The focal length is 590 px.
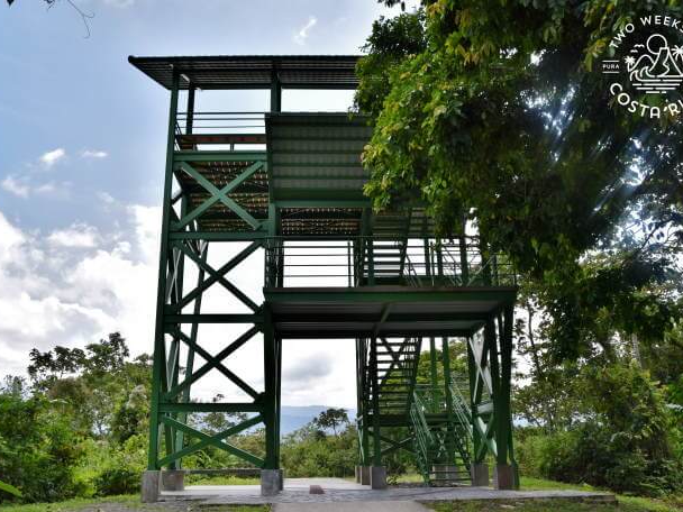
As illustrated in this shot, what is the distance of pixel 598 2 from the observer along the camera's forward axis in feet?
16.3

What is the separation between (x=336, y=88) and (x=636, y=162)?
832 centimetres

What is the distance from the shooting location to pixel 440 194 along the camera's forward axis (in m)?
8.42

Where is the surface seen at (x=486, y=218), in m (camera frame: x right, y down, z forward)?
(2.04, -0.53, 8.33)

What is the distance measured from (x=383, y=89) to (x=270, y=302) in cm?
468

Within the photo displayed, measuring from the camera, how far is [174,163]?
13580mm

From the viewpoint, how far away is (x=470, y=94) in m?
6.79

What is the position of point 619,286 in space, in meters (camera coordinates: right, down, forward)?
(4.19, 0.47, 8.99)

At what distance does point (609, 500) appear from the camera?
389 inches

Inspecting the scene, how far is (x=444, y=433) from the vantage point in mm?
15051

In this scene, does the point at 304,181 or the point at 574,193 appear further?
the point at 304,181

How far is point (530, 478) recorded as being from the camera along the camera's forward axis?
56.3 feet

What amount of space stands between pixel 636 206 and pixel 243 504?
316 inches

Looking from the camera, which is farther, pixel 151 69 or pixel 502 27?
pixel 151 69

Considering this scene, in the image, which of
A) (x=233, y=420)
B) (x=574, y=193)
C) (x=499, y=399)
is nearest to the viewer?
(x=574, y=193)

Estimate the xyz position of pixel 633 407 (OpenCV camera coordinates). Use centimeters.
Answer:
(788, 409, 1614)

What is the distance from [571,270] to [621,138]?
2030 millimetres

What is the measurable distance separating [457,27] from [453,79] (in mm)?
608

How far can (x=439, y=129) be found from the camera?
23.2 feet

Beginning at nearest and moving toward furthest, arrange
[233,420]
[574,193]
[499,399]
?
[574,193], [499,399], [233,420]

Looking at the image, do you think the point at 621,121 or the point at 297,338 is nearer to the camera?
the point at 621,121

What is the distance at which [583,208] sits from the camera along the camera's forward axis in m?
8.68

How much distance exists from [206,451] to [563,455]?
1134 cm
